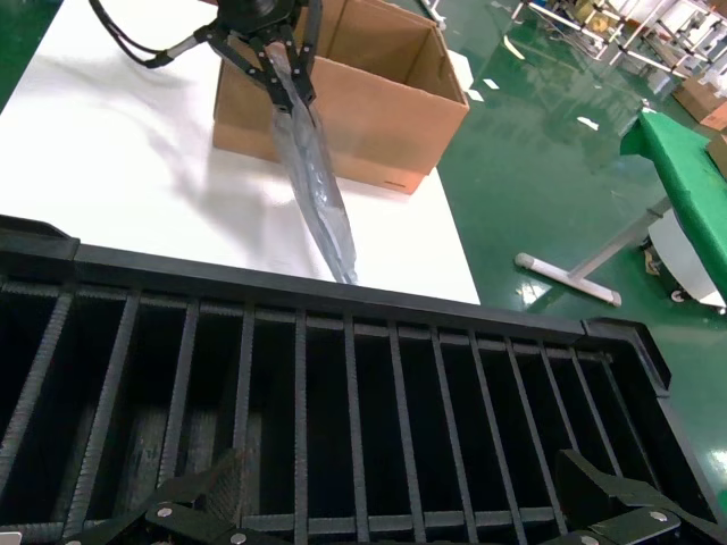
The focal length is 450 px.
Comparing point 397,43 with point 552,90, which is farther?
point 552,90

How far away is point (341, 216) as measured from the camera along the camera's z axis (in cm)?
47.9

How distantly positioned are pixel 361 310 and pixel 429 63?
20.44 inches

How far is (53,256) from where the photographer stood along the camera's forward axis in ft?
0.897

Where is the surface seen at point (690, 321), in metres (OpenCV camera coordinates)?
(1.509, 0.218, 2.050)

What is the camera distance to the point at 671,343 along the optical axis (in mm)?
1899

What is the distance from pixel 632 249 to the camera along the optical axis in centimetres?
224.6

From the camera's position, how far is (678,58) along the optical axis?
167.97 inches

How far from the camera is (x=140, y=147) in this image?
21.52 inches

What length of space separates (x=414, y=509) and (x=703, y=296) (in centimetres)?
228.7

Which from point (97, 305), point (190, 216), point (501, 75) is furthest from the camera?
point (501, 75)

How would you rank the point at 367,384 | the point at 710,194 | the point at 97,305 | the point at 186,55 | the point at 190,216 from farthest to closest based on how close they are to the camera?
1. the point at 710,194
2. the point at 186,55
3. the point at 190,216
4. the point at 367,384
5. the point at 97,305

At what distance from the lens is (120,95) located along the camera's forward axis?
0.585 meters

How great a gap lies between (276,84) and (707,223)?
42.84 inches

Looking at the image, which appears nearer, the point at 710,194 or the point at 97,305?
the point at 97,305

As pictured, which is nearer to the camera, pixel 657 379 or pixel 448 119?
pixel 657 379

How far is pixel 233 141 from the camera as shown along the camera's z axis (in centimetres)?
58.9

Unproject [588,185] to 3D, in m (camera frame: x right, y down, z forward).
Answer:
(1.268, -0.510, 2.516)

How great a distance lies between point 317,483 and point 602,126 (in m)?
3.506

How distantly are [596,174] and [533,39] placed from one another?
5.765ft

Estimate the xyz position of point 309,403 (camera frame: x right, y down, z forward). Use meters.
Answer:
(-0.048, 0.110, 0.379)

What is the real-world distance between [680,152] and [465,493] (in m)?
1.368

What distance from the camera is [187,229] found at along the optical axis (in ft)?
1.656
